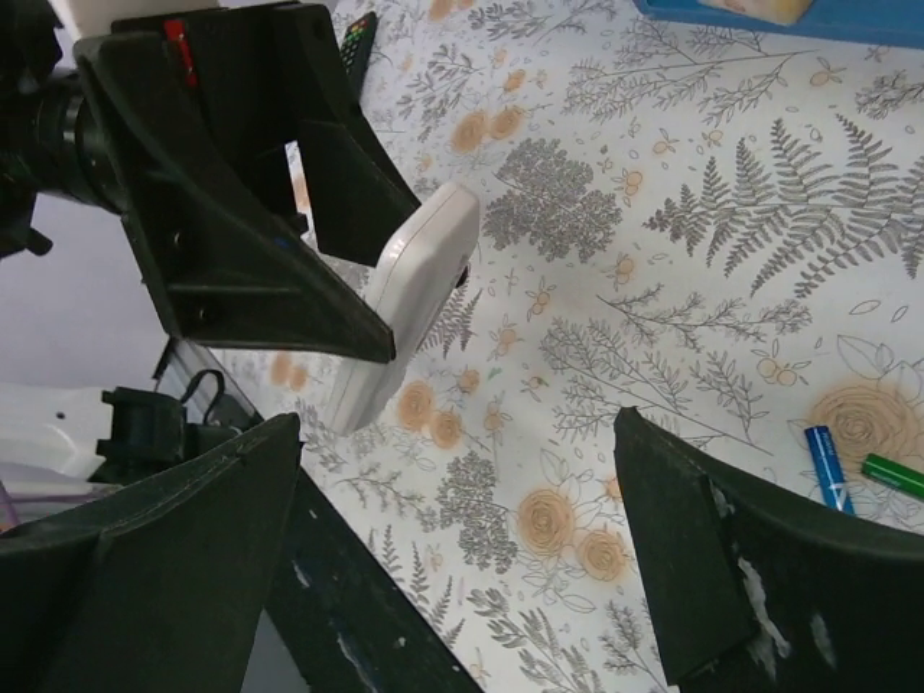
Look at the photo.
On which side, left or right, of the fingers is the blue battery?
right
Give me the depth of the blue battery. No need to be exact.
Looks like 25 cm.
